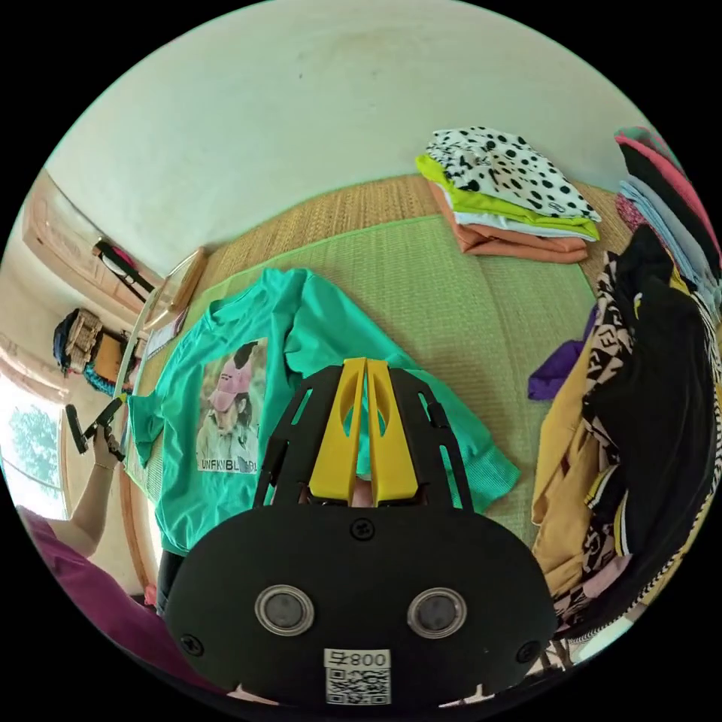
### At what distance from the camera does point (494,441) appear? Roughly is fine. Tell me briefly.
Somewhere near 22 centimetres.

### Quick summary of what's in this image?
A fisheye view past a black and yellow gripper shows a green printed top laid out on a bed-like surface, with a folded stack and a loose pile of clothes nearby.

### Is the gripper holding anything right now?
It doesn't appear to be holding anything; its yellow fingers are closed together above the green top.

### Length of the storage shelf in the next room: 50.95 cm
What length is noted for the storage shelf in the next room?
50.95 cm

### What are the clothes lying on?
A woven mat

